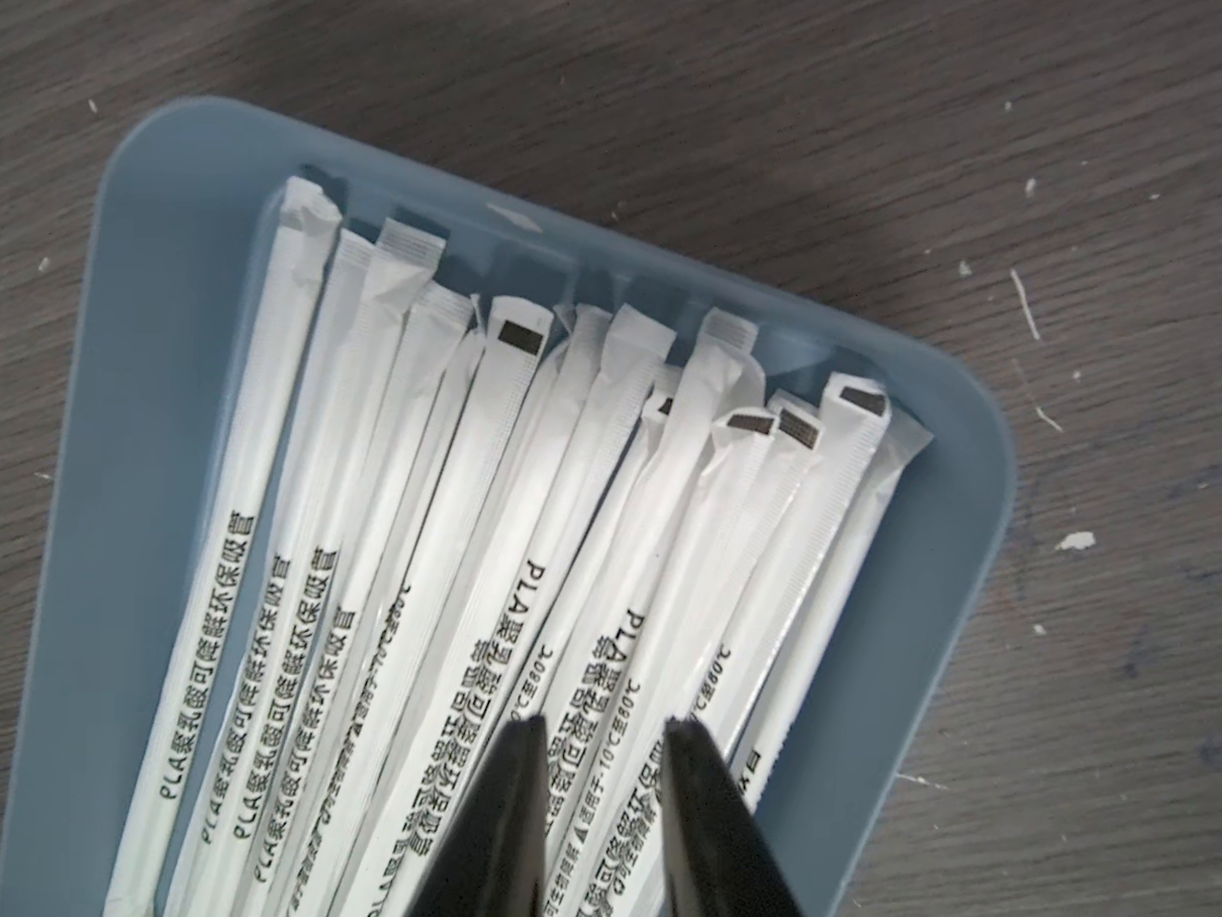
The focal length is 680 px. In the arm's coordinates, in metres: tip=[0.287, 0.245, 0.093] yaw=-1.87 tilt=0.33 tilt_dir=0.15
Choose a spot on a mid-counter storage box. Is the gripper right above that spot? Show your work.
Mid-counter storage box: at (197, 172)
Spot straight below the gripper: (672, 540)
Error right in the image ≈ -0.099 m
Error up in the image ≈ 0.078 m
Image right, in the arm's axes = (cos(yaw), sin(yaw)) = (cos(-1.87), sin(-1.87)) = (-0.295, -0.956)
Image up, in the arm's axes = (-sin(yaw), cos(yaw)) = (0.956, -0.295)
Move = error right × image right + error up × image up = -0.099 × (-0.295, -0.956) + 0.078 × (0.956, -0.295) = (0.104, 0.072) m
Goal = tip + move = (0.287, 0.245) + (0.104, 0.072) = (0.391, 0.317) m
Length of the move = √(0.104² + 0.072²) = 0.126 m
Lined up (within 0.02 m)? 0.126 ≥ 0.02, so no
